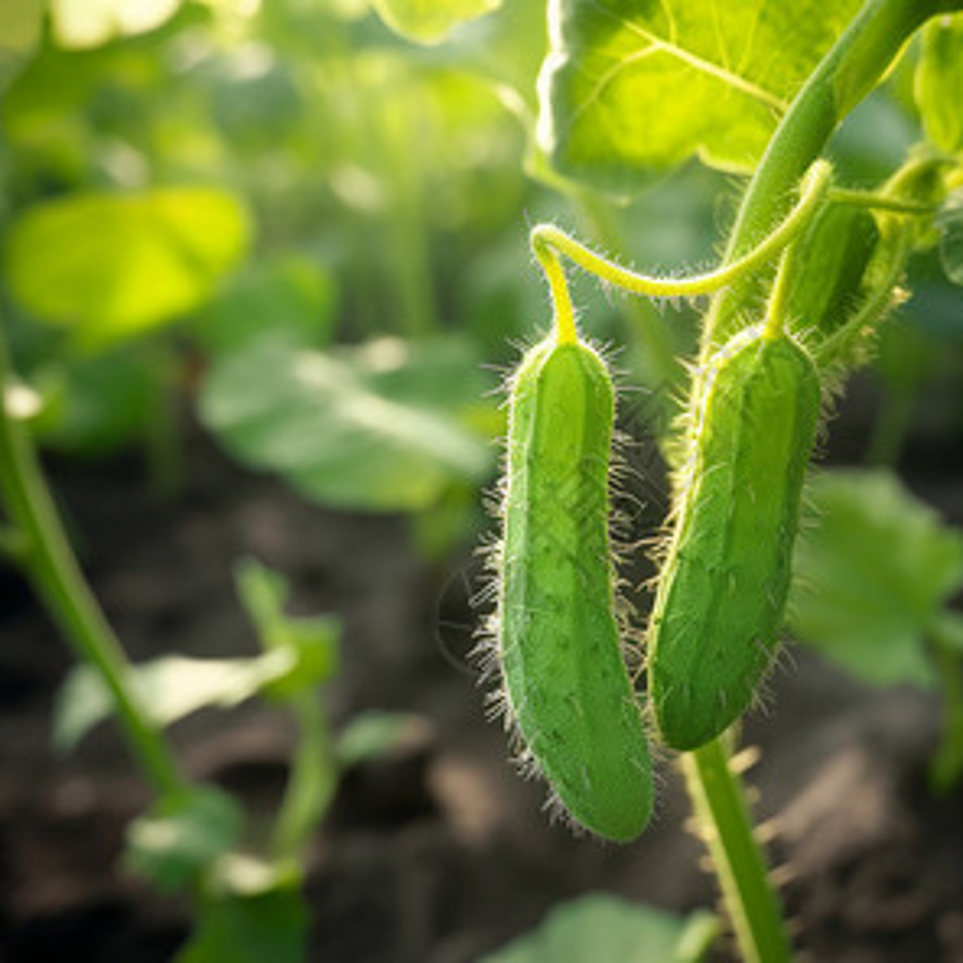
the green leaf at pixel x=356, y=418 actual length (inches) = 4.7
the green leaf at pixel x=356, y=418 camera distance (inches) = 23.7
